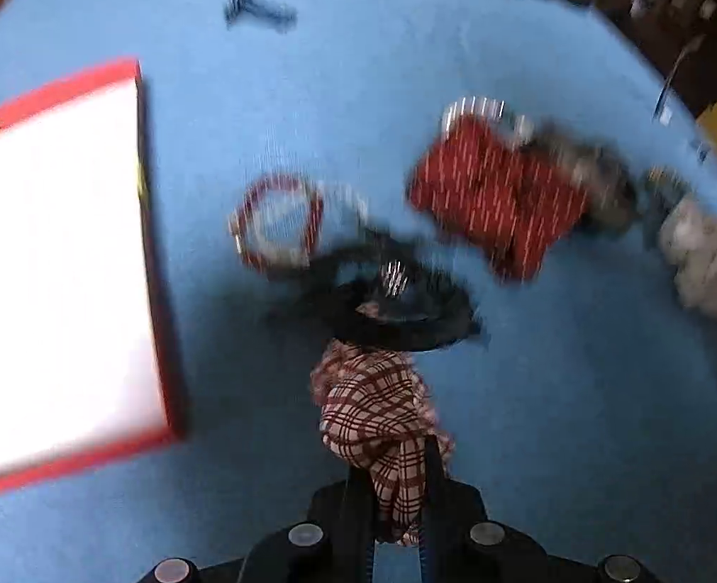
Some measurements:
Is distance camera to the surface at (696,377) smaller than 11 centimeters? Format: JSON
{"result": false}
Between the surface at (293,174) and the surface at (607,77), which is at greater depth? Format: JSON
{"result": "surface at (607,77)"}
ok so the surface at (461,32) and the surface at (311,444), which one is further away from the camera in this shot
Format: JSON
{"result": "surface at (461,32)"}
How do the surface at (640,471) and the surface at (707,111) compare, which is closer to the camera? Format: JSON
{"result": "surface at (640,471)"}
